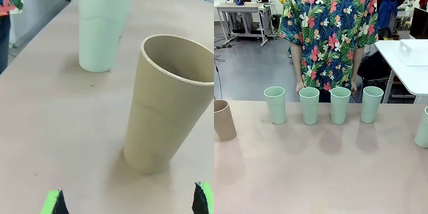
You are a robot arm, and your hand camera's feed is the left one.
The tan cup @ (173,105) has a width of 7.3 centimetres.
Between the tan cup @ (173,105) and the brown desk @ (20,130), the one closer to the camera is the tan cup.
